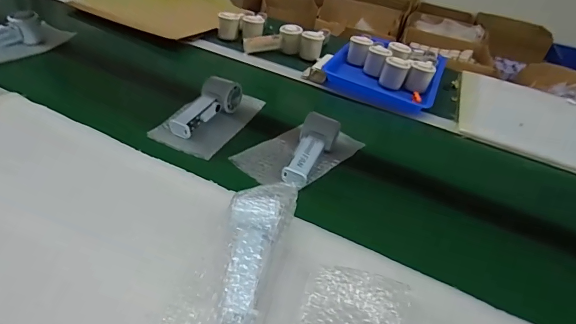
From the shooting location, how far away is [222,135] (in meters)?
0.653

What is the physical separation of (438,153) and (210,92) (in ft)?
1.468

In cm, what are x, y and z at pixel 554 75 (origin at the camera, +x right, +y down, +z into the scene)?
(134.4, -43.7, 192.2)

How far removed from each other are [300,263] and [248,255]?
0.283 ft

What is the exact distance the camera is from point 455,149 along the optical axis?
0.724m

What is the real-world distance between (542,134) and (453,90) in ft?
0.862

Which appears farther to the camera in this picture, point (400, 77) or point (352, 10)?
point (352, 10)

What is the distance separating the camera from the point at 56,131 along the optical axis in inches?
21.92

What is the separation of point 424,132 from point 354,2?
2016 mm

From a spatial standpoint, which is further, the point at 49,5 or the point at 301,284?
the point at 49,5

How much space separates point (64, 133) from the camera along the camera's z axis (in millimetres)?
562

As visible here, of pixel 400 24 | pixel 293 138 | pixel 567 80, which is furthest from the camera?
pixel 400 24

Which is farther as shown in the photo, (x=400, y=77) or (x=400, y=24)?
(x=400, y=24)

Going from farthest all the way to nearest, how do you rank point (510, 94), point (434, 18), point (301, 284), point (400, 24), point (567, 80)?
point (434, 18)
point (400, 24)
point (567, 80)
point (510, 94)
point (301, 284)

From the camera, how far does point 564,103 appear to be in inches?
35.79

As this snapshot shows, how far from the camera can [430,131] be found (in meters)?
0.752

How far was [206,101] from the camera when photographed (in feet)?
2.197

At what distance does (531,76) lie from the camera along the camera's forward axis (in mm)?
1947

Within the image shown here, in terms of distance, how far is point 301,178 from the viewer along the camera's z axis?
1.866 ft

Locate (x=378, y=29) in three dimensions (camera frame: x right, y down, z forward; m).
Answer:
(0.562, -0.821, 2.363)

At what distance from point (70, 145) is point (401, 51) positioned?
0.733 meters

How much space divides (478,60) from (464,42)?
14.9 centimetres

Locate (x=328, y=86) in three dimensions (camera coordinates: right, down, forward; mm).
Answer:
(92, -171, 865)
